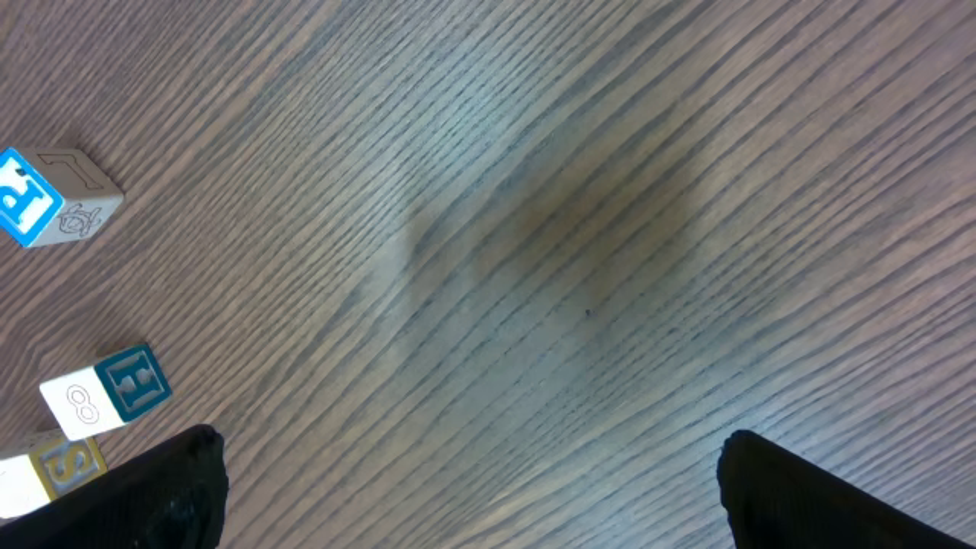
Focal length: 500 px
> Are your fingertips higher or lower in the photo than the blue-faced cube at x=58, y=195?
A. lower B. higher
A
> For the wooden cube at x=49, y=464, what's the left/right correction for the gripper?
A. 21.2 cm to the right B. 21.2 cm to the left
B
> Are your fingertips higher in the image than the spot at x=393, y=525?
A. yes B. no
A
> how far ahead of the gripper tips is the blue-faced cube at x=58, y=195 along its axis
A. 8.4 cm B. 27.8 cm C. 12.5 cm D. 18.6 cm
C
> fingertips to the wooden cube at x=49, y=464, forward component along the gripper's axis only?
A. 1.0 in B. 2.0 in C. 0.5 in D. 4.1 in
D
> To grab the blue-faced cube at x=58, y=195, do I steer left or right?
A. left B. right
A
